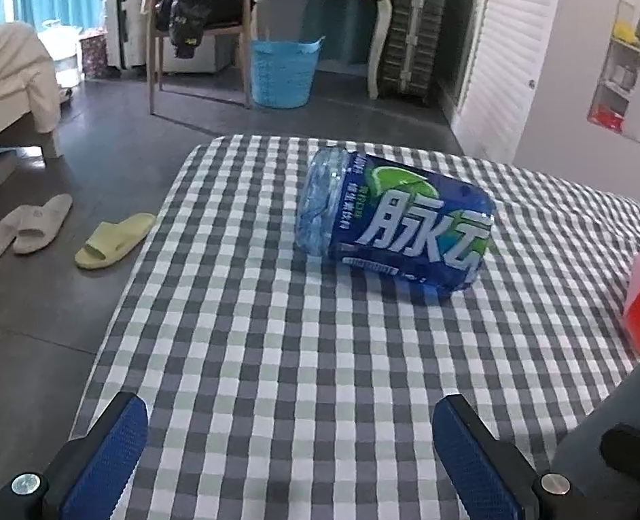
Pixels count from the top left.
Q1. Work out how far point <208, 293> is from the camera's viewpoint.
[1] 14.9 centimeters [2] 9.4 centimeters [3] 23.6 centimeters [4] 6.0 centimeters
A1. [3]

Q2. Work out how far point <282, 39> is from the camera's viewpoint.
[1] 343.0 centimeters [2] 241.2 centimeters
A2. [2]

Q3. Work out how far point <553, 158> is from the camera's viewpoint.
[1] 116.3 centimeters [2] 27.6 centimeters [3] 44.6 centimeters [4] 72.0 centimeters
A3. [1]

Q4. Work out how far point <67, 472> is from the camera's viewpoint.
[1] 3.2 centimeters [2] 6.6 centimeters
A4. [2]

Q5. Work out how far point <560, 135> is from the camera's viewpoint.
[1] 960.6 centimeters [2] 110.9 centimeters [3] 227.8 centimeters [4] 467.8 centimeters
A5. [2]

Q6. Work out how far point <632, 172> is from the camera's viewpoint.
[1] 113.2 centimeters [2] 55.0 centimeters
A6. [1]

